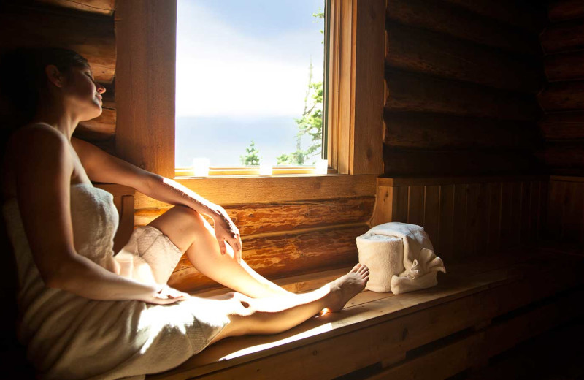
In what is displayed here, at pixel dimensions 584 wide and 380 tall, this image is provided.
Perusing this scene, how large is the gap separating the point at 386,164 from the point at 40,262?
2073 millimetres

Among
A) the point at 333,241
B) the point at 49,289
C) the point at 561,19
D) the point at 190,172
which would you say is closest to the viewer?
the point at 49,289

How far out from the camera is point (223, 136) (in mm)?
2293

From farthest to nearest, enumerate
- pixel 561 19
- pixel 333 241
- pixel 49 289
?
pixel 561 19, pixel 333 241, pixel 49 289

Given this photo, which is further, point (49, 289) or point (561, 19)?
point (561, 19)

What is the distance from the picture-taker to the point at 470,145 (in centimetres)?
322

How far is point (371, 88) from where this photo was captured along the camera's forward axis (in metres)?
2.60

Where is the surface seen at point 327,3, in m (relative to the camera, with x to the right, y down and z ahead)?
(0.22, -1.13, 2.61)

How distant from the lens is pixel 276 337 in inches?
65.1

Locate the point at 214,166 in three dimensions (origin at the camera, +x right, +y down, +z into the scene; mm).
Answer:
(-407, -120, 2248)

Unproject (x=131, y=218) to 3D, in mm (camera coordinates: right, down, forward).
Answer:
(-688, 120, 1834)

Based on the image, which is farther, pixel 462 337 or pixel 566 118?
pixel 566 118

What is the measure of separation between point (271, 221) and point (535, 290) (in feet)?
6.17

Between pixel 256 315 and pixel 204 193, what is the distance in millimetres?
681

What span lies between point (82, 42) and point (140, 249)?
2.72ft

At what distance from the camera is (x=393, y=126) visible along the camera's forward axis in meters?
2.74

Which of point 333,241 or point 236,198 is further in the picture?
point 333,241

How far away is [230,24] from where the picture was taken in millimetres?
2240

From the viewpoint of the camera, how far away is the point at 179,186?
1.77 meters

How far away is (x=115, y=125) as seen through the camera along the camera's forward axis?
1.79 metres

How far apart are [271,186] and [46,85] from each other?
1.18 metres

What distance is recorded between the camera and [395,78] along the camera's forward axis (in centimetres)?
274

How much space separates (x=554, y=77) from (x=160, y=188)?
140 inches
